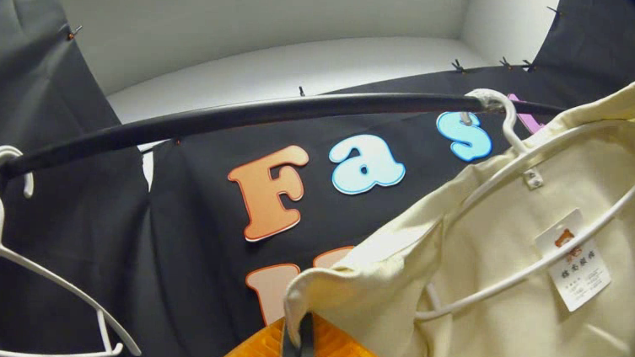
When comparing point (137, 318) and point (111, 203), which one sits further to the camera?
point (111, 203)

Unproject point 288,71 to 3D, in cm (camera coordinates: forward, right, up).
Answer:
(172.4, -18.7, 83.8)

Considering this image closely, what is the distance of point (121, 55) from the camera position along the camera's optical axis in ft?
4.84

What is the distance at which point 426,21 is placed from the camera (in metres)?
2.02

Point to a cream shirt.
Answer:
[519,314]

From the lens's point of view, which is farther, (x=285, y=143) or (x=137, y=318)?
(x=285, y=143)

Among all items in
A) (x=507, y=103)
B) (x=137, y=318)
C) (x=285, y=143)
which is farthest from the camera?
(x=285, y=143)

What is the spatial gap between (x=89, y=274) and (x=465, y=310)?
0.71m

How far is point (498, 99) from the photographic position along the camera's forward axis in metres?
0.23

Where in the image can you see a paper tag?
(573, 268)

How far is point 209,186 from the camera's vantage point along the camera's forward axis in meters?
0.91

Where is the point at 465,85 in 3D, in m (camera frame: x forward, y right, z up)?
(1.019, 0.672, 0.480)

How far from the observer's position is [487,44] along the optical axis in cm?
190.9

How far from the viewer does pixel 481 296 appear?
0.16 meters

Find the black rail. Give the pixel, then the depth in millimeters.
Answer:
[266, 114], 173 millimeters

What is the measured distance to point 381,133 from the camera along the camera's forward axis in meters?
0.90

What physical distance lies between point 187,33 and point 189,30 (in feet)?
0.09

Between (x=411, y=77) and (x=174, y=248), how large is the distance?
4.044ft

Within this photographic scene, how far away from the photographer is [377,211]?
774 millimetres

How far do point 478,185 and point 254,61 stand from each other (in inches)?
77.84
